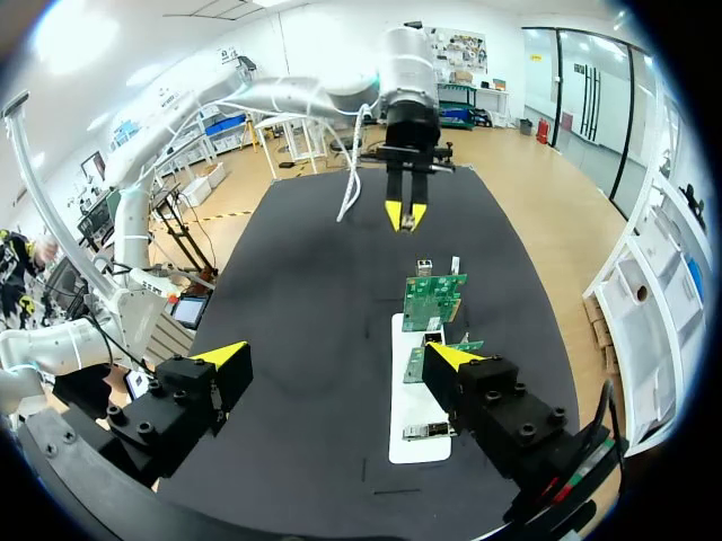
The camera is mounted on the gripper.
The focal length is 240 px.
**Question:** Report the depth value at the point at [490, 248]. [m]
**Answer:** About 0.428 metres.

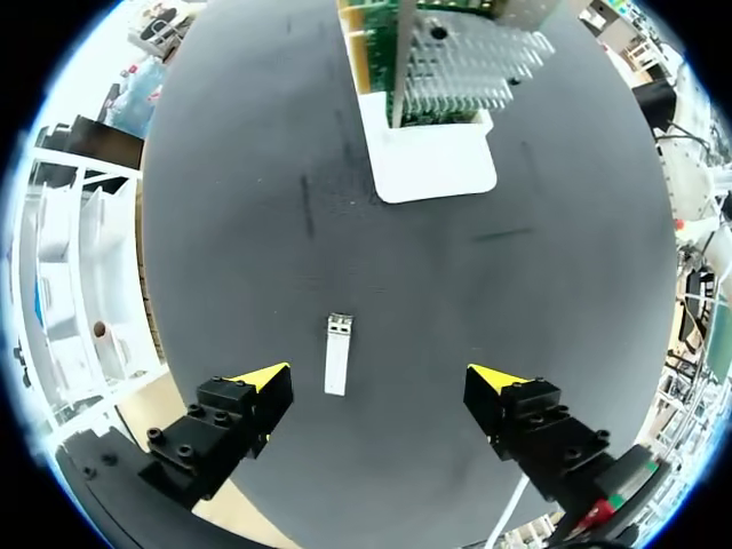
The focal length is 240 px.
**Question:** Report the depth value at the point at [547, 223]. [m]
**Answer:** About 0.144 metres.

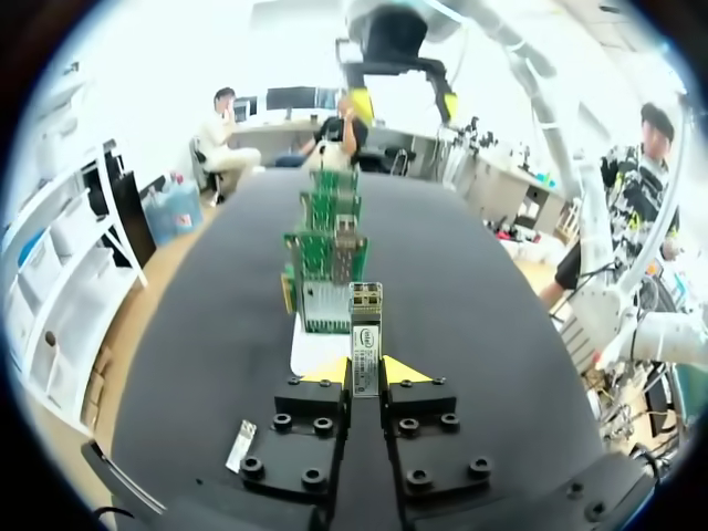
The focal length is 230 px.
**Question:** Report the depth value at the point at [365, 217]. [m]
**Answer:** About 0.502 metres.

